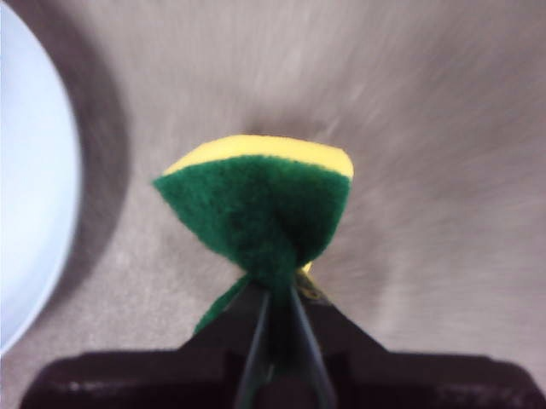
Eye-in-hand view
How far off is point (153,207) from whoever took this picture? 0.181 meters.
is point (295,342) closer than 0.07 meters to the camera No.
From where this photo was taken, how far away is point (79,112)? 0.182 meters.
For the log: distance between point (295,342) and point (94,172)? 0.132 meters.
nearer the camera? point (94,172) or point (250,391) Point (250,391).
